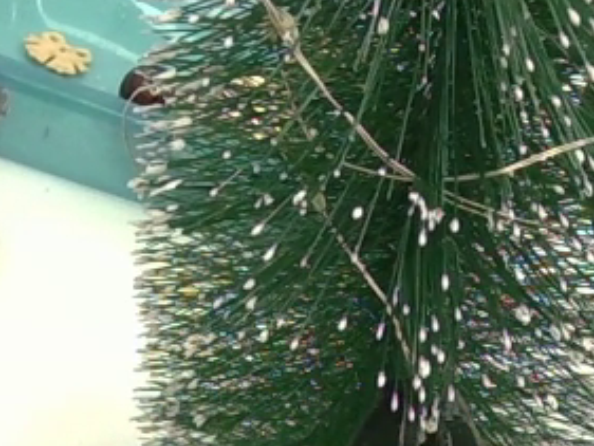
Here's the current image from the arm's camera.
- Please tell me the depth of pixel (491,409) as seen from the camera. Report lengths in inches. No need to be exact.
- Roughly 5 inches from the viewpoint.
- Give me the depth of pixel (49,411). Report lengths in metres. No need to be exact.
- About 0.38 metres from the camera.
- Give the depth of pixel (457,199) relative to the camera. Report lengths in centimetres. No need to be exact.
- Roughly 12 centimetres.
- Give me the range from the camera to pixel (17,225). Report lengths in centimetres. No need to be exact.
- Somewhere near 44 centimetres.
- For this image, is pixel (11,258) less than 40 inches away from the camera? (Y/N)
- Y.
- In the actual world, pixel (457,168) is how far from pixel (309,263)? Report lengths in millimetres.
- Just about 29 millimetres.
